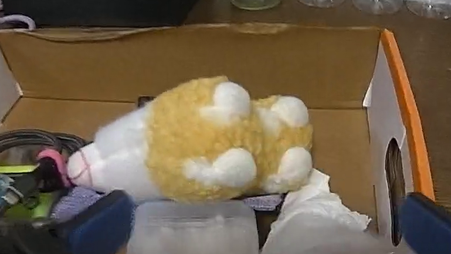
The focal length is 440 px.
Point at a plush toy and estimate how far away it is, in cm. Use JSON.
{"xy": [199, 142], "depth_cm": 19.1}
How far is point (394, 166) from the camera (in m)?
0.234
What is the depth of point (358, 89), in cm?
32.3
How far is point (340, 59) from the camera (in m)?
0.309
